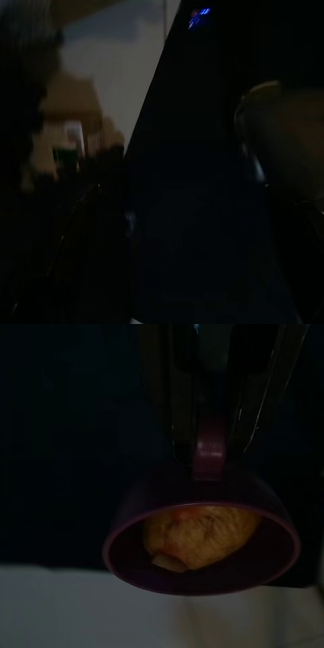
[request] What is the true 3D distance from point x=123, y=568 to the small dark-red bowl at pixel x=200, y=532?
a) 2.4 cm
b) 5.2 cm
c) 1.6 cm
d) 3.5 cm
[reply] b) 5.2 cm
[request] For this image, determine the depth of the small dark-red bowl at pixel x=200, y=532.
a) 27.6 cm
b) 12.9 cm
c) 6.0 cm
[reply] b) 12.9 cm
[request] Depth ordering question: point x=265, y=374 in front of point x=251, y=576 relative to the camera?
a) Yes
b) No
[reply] a) Yes
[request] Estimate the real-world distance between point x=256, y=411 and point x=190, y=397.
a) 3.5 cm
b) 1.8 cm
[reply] b) 1.8 cm
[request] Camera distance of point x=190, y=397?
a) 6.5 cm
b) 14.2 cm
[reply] a) 6.5 cm
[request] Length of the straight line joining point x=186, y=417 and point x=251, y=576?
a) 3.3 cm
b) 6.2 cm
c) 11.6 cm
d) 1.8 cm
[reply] c) 11.6 cm
